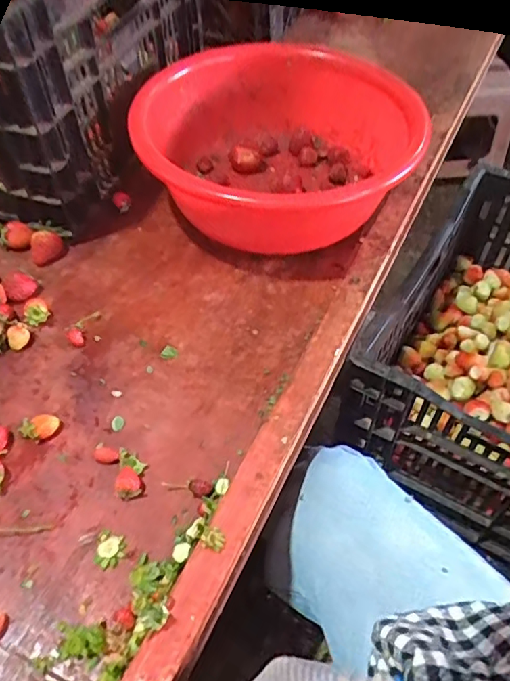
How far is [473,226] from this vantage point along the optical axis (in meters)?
0.762

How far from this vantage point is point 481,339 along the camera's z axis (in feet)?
2.314

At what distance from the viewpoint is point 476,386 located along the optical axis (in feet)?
2.153

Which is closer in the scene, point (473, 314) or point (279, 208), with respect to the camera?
point (279, 208)

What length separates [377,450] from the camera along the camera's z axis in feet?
2.109

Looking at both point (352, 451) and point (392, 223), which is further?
point (392, 223)

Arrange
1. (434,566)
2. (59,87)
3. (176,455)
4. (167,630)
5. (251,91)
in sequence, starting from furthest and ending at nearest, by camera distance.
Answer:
(251,91) → (59,87) → (176,455) → (434,566) → (167,630)

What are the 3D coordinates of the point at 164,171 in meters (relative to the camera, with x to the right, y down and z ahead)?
(-0.089, -0.167, 0.536)

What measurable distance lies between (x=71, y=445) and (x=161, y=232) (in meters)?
0.283

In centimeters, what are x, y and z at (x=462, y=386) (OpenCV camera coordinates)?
(24.9, 5.6, 65.1)

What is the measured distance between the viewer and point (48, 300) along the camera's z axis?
568 millimetres

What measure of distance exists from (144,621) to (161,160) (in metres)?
0.408

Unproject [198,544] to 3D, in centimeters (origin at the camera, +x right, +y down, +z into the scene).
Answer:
(-4.1, 14.7, 39.1)

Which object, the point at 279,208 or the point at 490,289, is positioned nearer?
the point at 279,208

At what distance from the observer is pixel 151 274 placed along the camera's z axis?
60.0cm

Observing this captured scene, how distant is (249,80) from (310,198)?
12.49 inches

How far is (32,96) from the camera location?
496mm

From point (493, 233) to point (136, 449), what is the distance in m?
0.582

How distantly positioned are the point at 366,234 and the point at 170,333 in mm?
249

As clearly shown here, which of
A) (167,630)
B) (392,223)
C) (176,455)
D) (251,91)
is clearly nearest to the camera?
(167,630)

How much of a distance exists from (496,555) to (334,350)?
0.344 meters

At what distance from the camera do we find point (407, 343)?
0.719 m

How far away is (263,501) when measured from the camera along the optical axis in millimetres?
420
